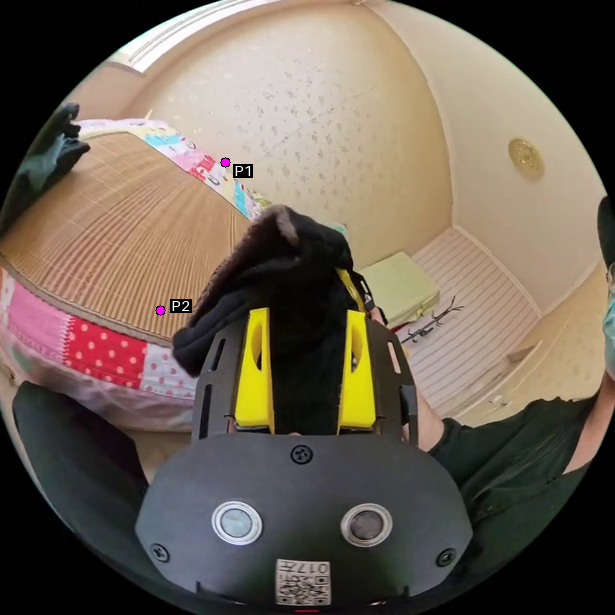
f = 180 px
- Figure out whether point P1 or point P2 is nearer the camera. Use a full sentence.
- Of the two, point P2 and point P1, the one nearest the camera is point P2.
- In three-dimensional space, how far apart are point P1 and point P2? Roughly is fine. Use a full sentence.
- Point P2 lies at a distance from point P1 of about 178 centimeters.
